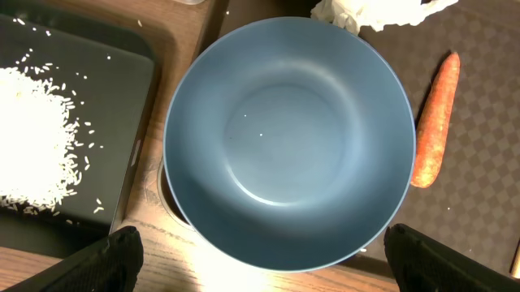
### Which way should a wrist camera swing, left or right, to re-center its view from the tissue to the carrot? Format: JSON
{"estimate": "right"}

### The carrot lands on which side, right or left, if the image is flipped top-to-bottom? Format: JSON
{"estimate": "right"}

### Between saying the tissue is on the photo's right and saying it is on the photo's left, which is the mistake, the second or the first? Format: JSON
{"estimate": "the second"}

